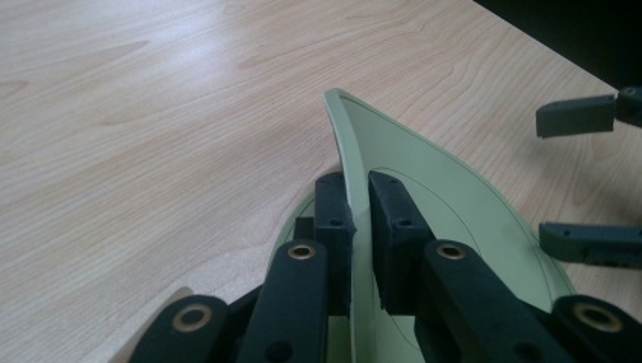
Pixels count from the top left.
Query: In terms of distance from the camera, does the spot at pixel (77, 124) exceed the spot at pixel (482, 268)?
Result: Yes.
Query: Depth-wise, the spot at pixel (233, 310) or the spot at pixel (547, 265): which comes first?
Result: The spot at pixel (233, 310).
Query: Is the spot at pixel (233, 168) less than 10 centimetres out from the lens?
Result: No.
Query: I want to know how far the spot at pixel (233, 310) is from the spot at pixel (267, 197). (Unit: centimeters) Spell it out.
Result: Eleven centimetres.
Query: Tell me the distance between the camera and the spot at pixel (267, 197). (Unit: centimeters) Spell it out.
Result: Seventeen centimetres.
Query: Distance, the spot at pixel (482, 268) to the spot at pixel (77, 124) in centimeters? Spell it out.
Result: Twenty centimetres.
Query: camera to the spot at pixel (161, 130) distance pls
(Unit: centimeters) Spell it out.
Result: Eighteen centimetres.
